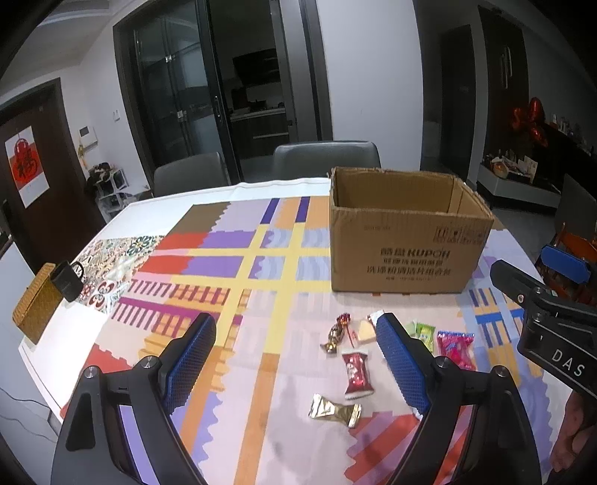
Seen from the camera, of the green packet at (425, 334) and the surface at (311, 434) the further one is the green packet at (425, 334).
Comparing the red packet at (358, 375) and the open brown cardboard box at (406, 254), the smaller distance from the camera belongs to the red packet.
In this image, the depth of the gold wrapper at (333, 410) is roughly 8.6 in.
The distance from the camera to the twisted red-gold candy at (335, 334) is 11.3 in.
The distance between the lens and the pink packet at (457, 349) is 8.6 in.
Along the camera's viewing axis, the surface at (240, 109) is 124.0 in out.
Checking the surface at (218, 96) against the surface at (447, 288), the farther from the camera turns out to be the surface at (218, 96).
